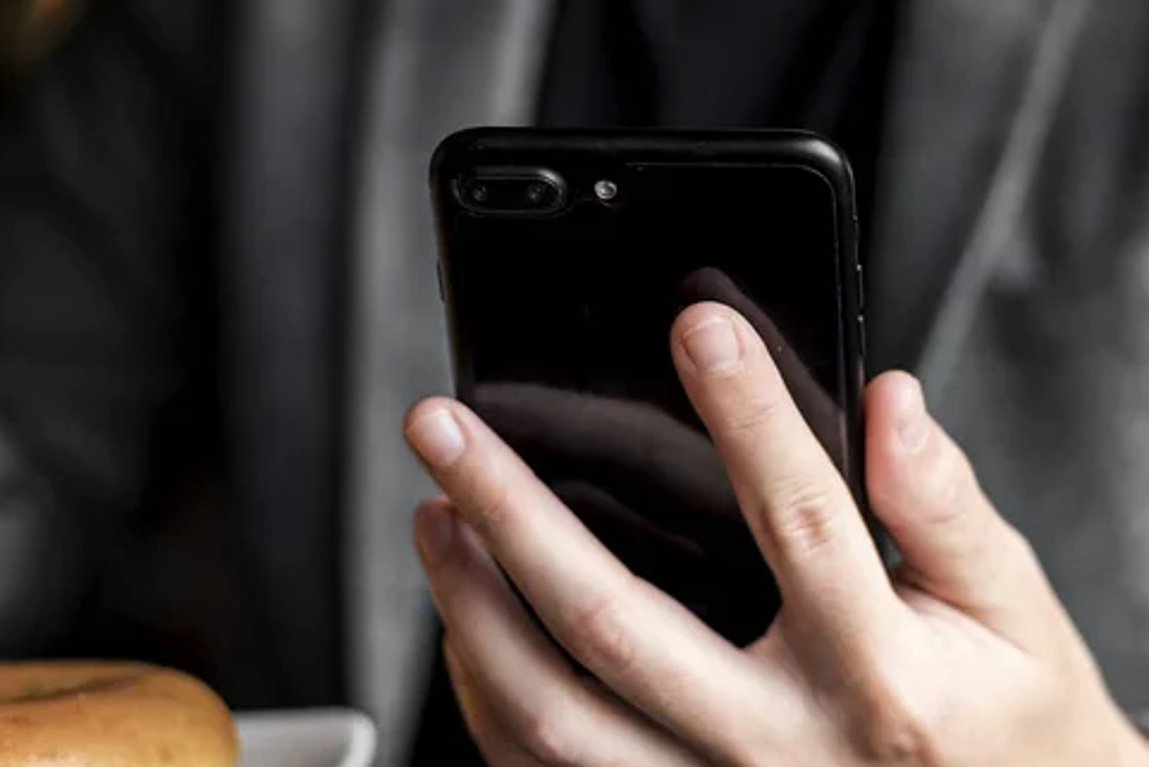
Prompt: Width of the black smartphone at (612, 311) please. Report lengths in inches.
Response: 3.1

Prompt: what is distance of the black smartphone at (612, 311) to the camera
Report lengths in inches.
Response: 22.6

